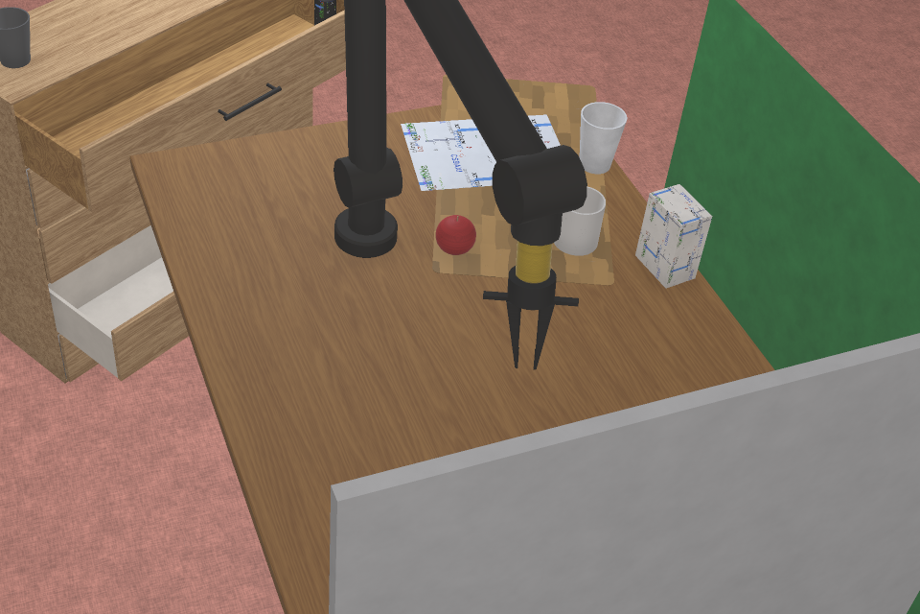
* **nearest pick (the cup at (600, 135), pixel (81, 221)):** the cup at (600, 135)
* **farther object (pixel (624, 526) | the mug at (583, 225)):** the mug at (583, 225)
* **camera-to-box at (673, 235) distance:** 2.2 metres
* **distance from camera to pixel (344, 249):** 2.2 metres
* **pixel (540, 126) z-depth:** 2.5 metres
